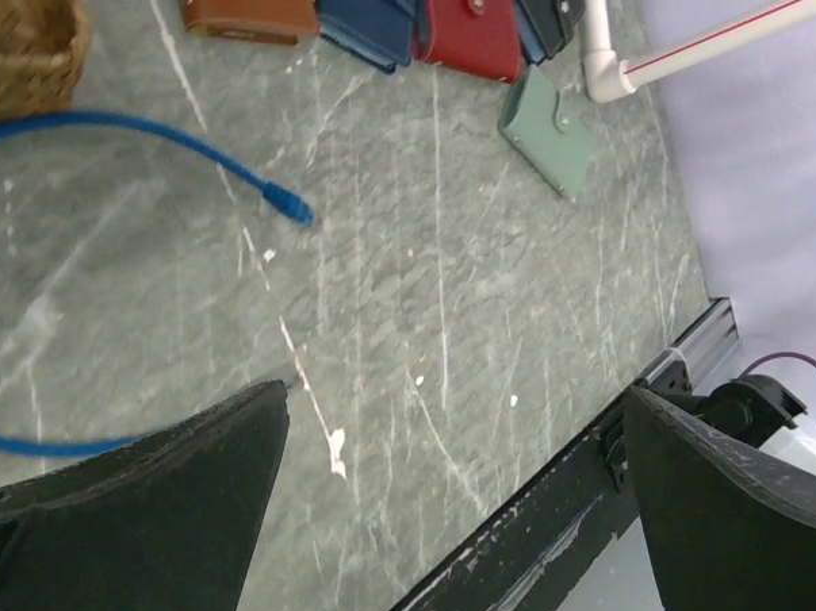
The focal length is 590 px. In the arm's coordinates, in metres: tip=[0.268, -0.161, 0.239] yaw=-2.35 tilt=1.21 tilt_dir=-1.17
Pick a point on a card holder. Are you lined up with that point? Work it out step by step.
Card holder: at (368, 26)
Spot straight below the gripper: (162, 405)
Offset right in the picture ≈ 0.097 m
Offset up in the picture ≈ 0.257 m
Picture right, in the arm's axes = (cos(yaw), sin(yaw)) = (cos(-2.35), sin(-2.35)) = (-0.703, -0.711)
Picture up, in the arm's axes = (-sin(yaw), cos(yaw)) = (0.711, -0.703)
Move = offset right × picture right + offset up × picture up = 0.097 × (-0.703, -0.711) + 0.257 × (0.711, -0.703) = (0.115, -0.250) m
New position = tip + move = (0.268, -0.161) + (0.115, -0.250) = (0.383, -0.411) m
Length of the move = √(0.115² + (-0.250)²) = 0.275 m
Lined up (within 0.02 m)? 0.275 ≥ 0.02, so no
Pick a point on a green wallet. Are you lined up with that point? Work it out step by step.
Green wallet: at (543, 129)
Spot straight below the gripper: (162, 405)
Offset right in the picture ≈ 0.289 m
Offset up in the picture ≈ 0.256 m
Picture right, in the arm's axes = (cos(yaw), sin(yaw)) = (cos(-2.35), sin(-2.35)) = (-0.703, -0.711)
Picture up, in the arm's axes = (-sin(yaw), cos(yaw)) = (0.711, -0.703)
Move = offset right × picture right + offset up × picture up = 0.289 × (-0.703, -0.711) + 0.256 × (0.711, -0.703) = (-0.021, -0.385) m
New position = tip + move = (0.268, -0.161) + (-0.021, -0.385) = (0.247, -0.546) m
Length of the move = √((-0.021)² + (-0.385)²) = 0.386 m
Lined up (within 0.02 m)? 0.386 ≥ 0.02, so no
